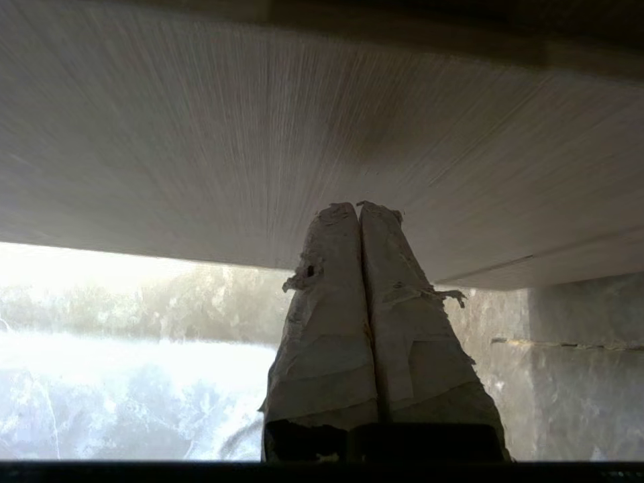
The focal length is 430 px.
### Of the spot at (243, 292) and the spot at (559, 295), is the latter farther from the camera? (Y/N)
N.

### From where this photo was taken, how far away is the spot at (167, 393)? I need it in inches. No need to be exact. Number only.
19

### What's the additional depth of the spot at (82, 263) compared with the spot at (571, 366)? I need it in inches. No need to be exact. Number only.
9

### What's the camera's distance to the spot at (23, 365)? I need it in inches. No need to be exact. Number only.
19

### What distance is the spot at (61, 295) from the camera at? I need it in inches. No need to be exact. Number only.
20

